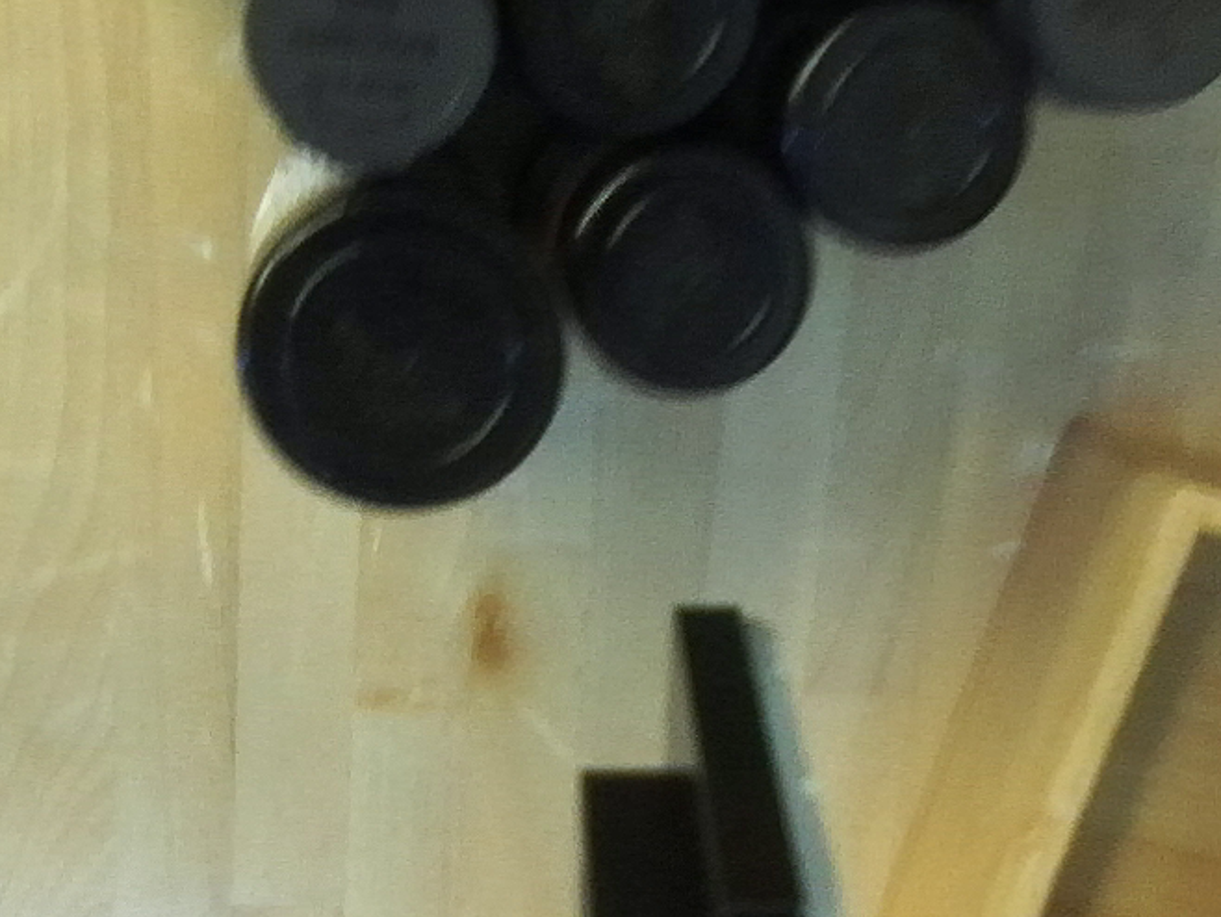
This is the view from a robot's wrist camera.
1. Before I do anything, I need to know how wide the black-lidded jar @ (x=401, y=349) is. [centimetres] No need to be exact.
I'd say 5 centimetres.
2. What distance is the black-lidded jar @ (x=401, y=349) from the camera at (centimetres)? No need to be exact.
It's 32 centimetres away.
